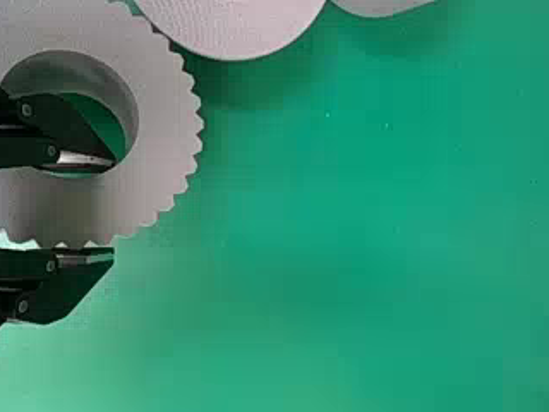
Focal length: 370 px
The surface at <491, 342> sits 35.2 centimeters from the camera.
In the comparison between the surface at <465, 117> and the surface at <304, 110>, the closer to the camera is the surface at <304, 110>.
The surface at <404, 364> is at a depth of 32.8 centimeters.
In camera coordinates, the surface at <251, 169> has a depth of 24.1 centimeters.
